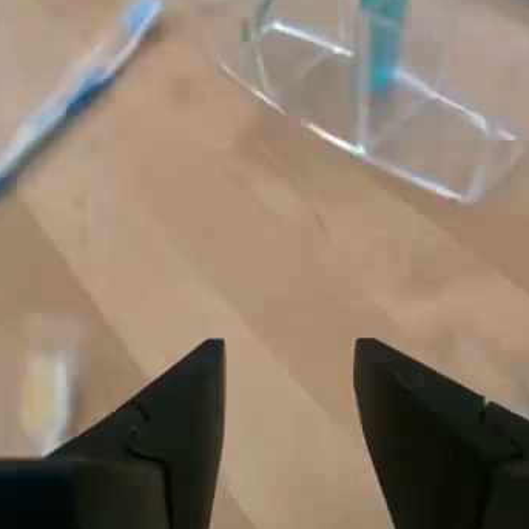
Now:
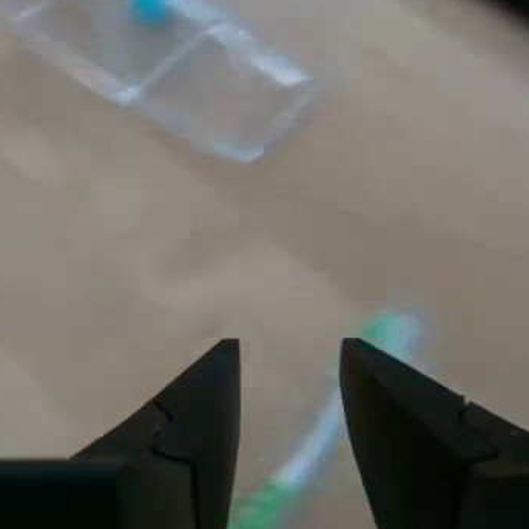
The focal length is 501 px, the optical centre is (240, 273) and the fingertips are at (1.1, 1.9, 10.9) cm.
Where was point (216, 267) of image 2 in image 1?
[442, 289]
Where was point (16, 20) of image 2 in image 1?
[265, 97]
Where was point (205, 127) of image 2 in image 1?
[429, 176]
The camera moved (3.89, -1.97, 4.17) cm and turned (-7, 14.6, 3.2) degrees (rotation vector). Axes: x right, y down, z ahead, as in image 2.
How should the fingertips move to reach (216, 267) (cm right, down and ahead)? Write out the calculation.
In image 1: (442, 289)
Lens distortion: small
With the camera's turn undone = (442, 289) rotated by (7, -14.6, -3.2) degrees = (304, 221)
Parallax in x = 304 − 216 = 88 px
Pixels from centre = 304 − 240 = 64 px
Depth = (focal length × move right − pixels from centre × move ahead) ÷ parallax = (501 × 3.89 − 64 × 4.17) ÷ 88 = (1948.89 − 266.88) ÷ 88 = 1682.01 ÷ 88 = 19.1 cm
Right of the camera = (x − centre x) × depth ÷ focal length = (216 − 240) × 19.1 ÷ 501 = -0.9 cm
Down from the camera = (y − centre y) × depth ÷ focal length = (267 − 273) × 19.1 ÷ 501 = -0.2 cm
From the fingertips = (right, down, depth) − fingertips = (-0.9, -0.2, 19.1) − (1.1, 1.9, 10.9) = (-2.0, -2.1, 8.2) cm
Between the fingers? no
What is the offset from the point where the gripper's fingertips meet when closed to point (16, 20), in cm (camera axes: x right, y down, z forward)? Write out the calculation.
In image 1: (265, 97)
Lens distortion: small
With the camera's turn undone = (265, 97) rotated by (7, -14.6, -3.2) degrees = (121, 22)
Parallax in x = 121 − 16 = 105 px
Pixels from centre = 121 − 240 = -119 px
Depth = (focal length × move right − pixels from centre × move ahead) ÷ parallax = (501 × 3.89 − (-119) × 4.17) ÷ 105 = (1948.89 − (-496.23)) ÷ 105 = 2445.12 ÷ 105 = 23.3 cm
Right of the camera ≈ -10.6 cm
Down from the camera ≈ -11.9 cm
From the fingertips = (right, down, depth) − fingertips = (-10.6, -11.9, 23.3) − (1.1, 1.9, 10.9) = (-11.7, -13.8, 12.4) cm
Between the fingers? no
